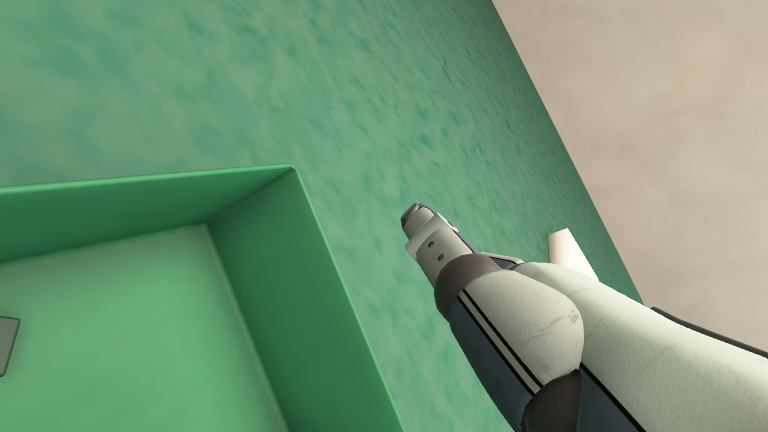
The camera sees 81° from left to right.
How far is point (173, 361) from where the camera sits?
1.077ft

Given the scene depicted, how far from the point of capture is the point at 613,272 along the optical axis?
2.002m

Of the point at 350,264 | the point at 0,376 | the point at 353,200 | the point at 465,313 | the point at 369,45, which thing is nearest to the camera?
the point at 465,313

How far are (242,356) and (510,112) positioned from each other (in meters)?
1.371

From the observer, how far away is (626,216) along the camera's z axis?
2664mm

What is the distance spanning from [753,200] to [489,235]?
7.411ft

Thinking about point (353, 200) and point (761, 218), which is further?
point (761, 218)

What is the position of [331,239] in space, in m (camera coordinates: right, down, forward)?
(-0.061, 0.027, 0.529)

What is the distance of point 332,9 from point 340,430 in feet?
2.138

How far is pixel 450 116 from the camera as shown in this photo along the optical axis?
1029 mm

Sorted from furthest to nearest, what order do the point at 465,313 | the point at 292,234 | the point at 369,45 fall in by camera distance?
the point at 369,45 > the point at 292,234 > the point at 465,313

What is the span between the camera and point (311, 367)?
356 mm

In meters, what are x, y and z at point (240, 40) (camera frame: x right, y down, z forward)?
(-0.169, -0.206, 0.531)

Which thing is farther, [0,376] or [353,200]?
[353,200]

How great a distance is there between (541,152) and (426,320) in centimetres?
126.9

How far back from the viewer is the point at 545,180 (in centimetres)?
158.4

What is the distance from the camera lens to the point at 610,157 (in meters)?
2.570

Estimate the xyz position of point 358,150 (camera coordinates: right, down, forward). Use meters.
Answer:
(-0.037, -0.094, 0.652)

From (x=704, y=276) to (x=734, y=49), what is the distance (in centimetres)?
125.3

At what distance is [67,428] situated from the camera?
265 millimetres

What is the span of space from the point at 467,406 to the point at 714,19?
243.3 cm

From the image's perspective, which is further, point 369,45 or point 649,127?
point 649,127

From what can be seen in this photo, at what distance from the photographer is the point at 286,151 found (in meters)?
0.523
